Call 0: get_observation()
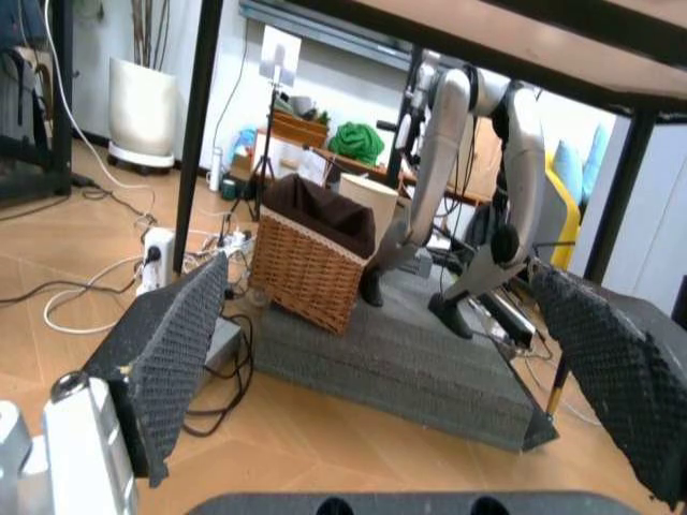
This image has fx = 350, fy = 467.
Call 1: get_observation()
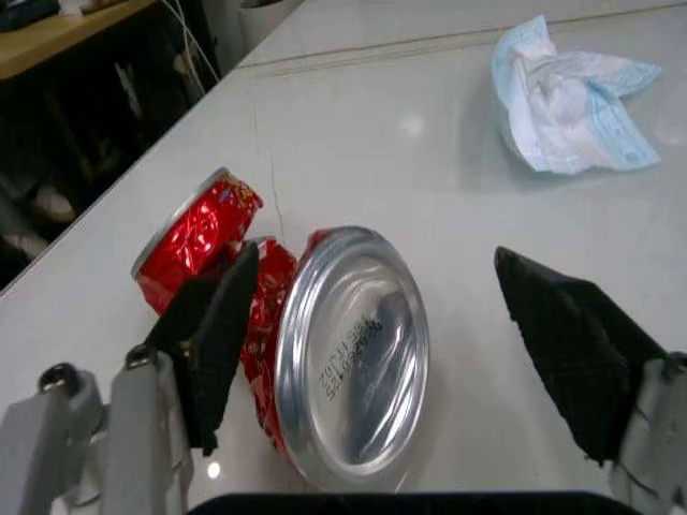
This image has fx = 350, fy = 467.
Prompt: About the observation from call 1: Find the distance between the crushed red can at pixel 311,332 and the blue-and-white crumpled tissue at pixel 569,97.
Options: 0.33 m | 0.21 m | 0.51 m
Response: 0.21 m

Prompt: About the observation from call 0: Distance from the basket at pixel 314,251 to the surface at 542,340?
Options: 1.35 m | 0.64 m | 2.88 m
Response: 1.35 m

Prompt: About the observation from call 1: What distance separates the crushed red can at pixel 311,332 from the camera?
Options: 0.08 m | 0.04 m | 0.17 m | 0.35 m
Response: 0.08 m

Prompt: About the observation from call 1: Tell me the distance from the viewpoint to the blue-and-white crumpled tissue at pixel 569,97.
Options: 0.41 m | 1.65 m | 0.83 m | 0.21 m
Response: 0.21 m

